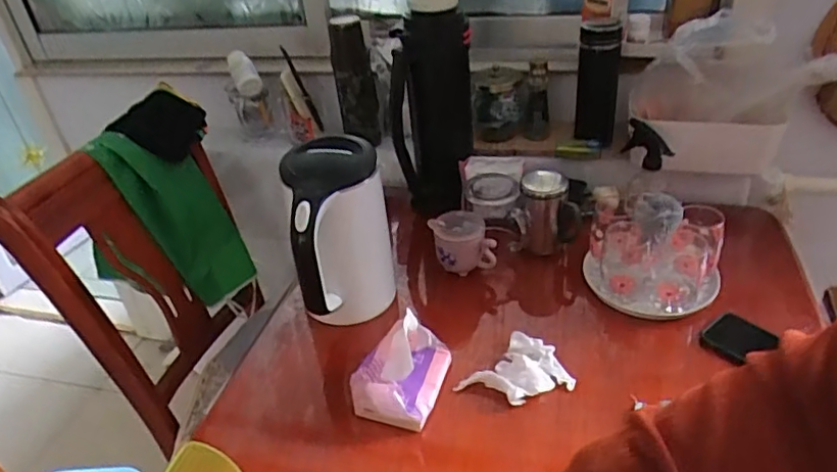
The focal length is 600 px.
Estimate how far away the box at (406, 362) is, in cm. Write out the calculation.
Edge pixels: (427, 328), (358, 416)
Physical span: about 14.2 cm
Span in pixels = sqrt((427 - 358)^2 + (416 - 328)^2) = 112 px
Distance from the camera = focal length * physical span / span in pixels = 600 * 14.2 / 112 = 76.1 cm
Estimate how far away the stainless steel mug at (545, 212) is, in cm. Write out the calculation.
Edge pixels: (544, 170), (544, 255)
Physical span: about 14.2 cm
Span in pixels = 255 - 170 = 85 px
Distance from the camera = focal length * physical span / span in pixels = 600 * 14.2 / 85 = 100.2 cm
